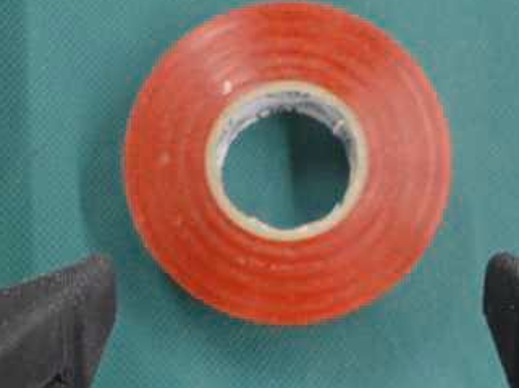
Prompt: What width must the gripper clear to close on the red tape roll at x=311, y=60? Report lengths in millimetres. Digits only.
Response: 74

